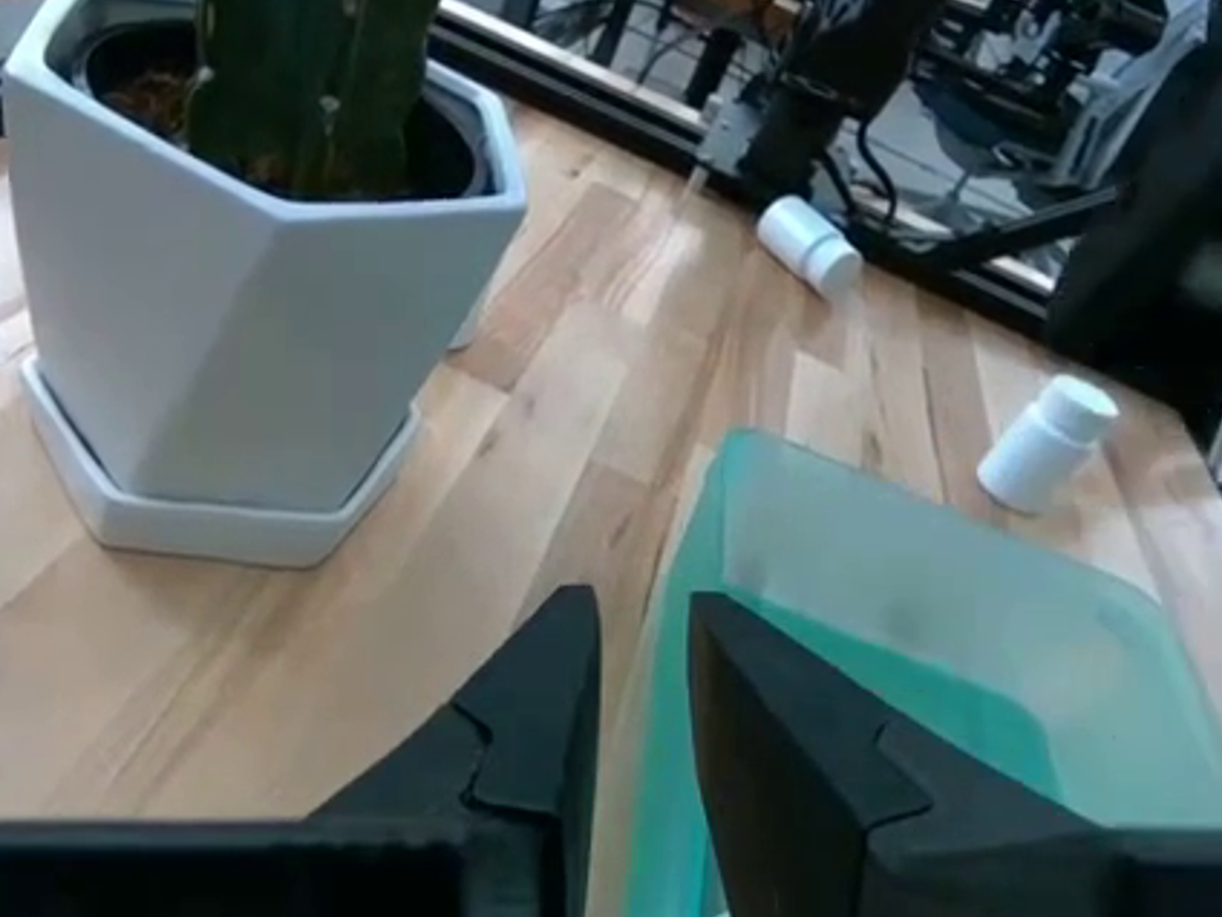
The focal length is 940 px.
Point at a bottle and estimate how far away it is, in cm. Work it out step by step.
Pixel: (1053, 439)
Edges: (999, 499), (1095, 388)
Apparent span = sqrt((1095 - 999)^2 + (499 - 388)^2) = 147 px
Real span: about 7.5 cm
Distance = focal length * real span / apparent span = 940 * 7.5 / 147 = 48.0 cm
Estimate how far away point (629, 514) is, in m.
0.396
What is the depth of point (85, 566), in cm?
28.4
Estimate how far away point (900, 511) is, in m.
0.355
